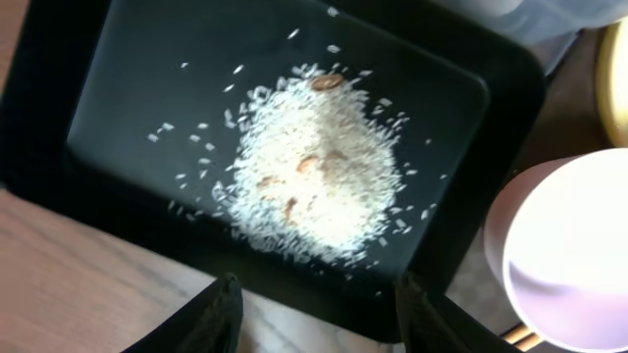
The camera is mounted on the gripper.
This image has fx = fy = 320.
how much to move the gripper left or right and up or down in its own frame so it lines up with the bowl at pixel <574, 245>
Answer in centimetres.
Go 18.4 cm right and 7.0 cm down.
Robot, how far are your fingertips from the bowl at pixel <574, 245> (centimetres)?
That's about 22.5 cm.
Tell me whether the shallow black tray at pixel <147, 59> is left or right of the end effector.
Left.
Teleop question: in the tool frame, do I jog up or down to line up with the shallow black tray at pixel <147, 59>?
Go up.
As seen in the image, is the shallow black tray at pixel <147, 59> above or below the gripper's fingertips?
In the image, the shallow black tray at pixel <147, 59> is above the gripper's fingertips.
